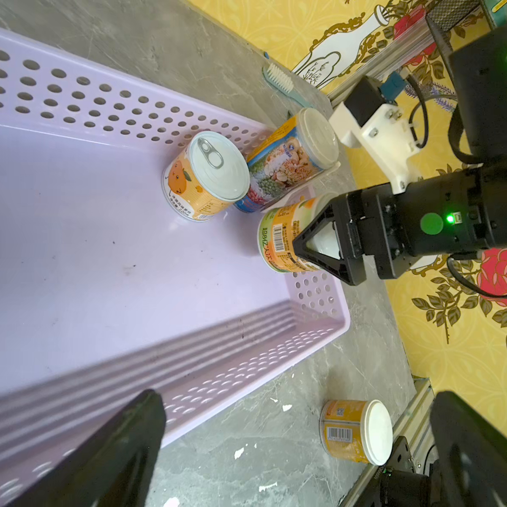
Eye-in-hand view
**In which lateral direction, left or right, does the pull-tab can at (205, 176) sit relative to the gripper?**
left

**Distance from the end of the fingers to the tall multicoloured jar at (290, 161), please. [cm]**
26.3 centimeters

**If the end effector travels 28 centimeters straight along where it's pointed, does it stop short of the pull-tab can at (205, 176)?**
no

